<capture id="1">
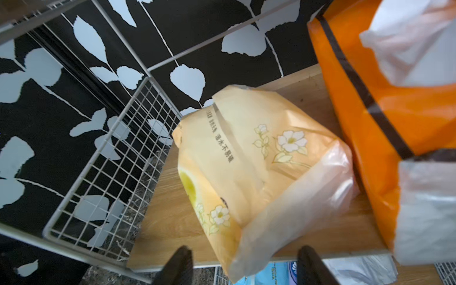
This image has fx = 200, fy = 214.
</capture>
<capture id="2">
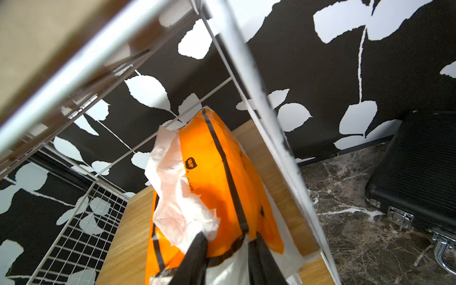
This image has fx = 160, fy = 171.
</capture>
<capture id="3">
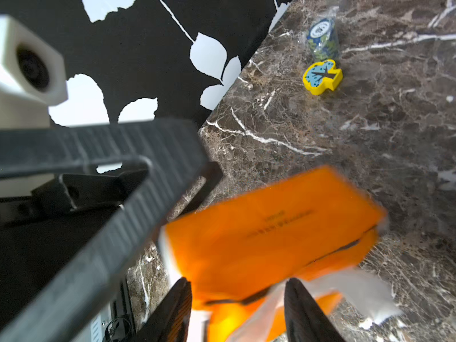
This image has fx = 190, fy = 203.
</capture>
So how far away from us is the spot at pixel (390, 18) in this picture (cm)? 27cm.
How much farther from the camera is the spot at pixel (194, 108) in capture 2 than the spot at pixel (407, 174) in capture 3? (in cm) 20cm.
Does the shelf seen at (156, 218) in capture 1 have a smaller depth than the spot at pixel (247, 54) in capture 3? Yes.
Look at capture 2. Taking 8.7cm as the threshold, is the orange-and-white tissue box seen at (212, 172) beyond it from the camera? Yes.
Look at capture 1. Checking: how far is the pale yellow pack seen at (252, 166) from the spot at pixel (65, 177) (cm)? 63cm.
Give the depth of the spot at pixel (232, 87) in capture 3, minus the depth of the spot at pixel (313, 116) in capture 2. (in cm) 6cm.
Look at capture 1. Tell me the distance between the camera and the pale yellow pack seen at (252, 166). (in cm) 12cm.
